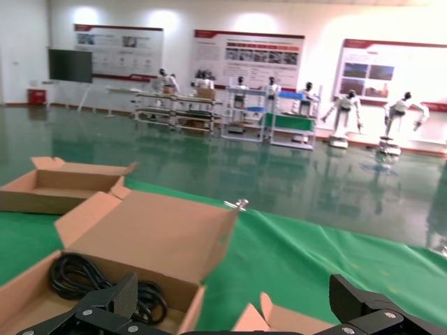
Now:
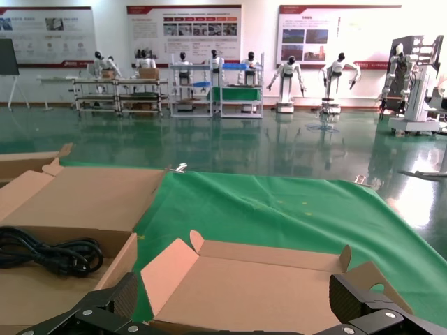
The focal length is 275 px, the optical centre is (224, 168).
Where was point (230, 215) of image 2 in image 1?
[299, 274]
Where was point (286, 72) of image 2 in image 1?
[343, 106]
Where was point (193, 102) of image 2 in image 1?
[244, 125]
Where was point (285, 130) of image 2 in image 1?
[335, 165]
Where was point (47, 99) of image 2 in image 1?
[111, 107]
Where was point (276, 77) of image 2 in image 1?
[333, 110]
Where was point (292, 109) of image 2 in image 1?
[345, 144]
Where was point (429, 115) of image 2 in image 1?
out of view
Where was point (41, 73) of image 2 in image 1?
[110, 83]
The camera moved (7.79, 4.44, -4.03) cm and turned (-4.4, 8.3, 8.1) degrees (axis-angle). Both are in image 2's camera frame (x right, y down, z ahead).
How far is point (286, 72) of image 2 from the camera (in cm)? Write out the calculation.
Same point in image 1: (343, 106)
Lens distortion: small
Without the rotation = (343, 106) rotated by (4.4, -8.3, -8.1) degrees = (289, 74)
Disparity in x = 289 - 286 = 3 px, too small to triangulate
Depth: about 506.5 cm
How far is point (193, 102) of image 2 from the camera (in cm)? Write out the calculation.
Same point in image 1: (244, 125)
Lens distortion: small
Without the rotation = (244, 125) rotated by (4.4, -8.3, -8.1) degrees = (196, 103)
Disparity in x = 196 - 193 = 3 px, too small to triangulate
Depth: about 559.9 cm
